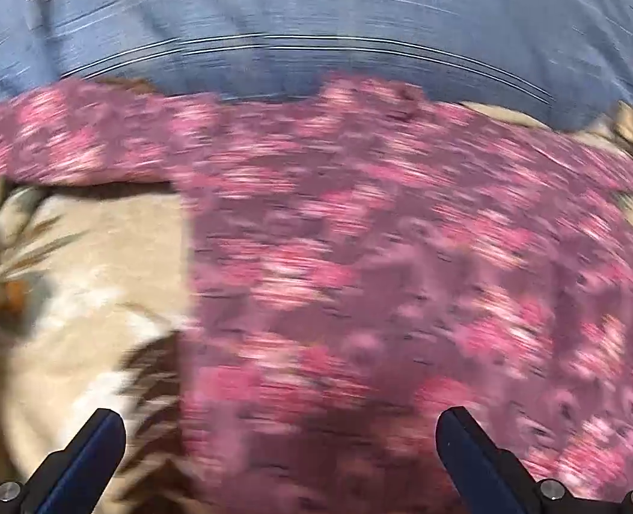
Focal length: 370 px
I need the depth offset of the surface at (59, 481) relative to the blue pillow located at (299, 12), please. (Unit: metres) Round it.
Estimated -0.32 m.

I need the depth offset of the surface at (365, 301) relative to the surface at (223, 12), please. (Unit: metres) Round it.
Estimated -0.17 m.

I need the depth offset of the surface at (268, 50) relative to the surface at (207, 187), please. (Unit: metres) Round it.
Estimated 0.13 m.

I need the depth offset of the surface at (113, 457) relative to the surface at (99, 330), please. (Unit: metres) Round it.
Estimated -0.10 m.

